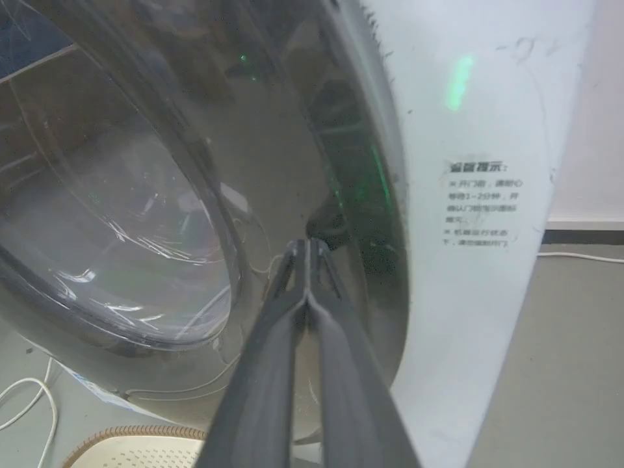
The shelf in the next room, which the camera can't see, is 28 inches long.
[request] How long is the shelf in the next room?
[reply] The shelf in the next room is 28 inches long.
[request] How far is the surface at (421,192) from where the picture was taken? Answer in cm. Answer in a sentence.
[reply] The distance between the camera and the surface at (421,192) comes out to 15.0 cm.
[request] I want to know how far the surface at (534,312) is from the camera. Answer in cm. Answer in a sentence.
[reply] The distance between the lens and the surface at (534,312) is 61.8 cm.
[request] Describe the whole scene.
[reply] A gripper points at the open, round door of a white machine that looks like a front-loading washer. There is printed text on the white panel to the right, and a basket with a brown rim sits below on a grey floor. Thin white cables run along the floor on both sides.
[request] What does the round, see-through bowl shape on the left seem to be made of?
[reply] Clear glass or plastic
[request] What's the range from the camera to the washer seen at (470,130)? Answer in cm. Answer in a sentence.
[reply] The photo places the washer seen at (470,130) at a depth of 12.9 cm.
[request] what depth is the surface at (38,210) at
Answer in cm. Tell me briefly.
[reply] The scene depth at the surface at (38,210) is 31.7 cm.
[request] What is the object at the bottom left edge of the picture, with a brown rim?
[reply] A pale woven-looking basket
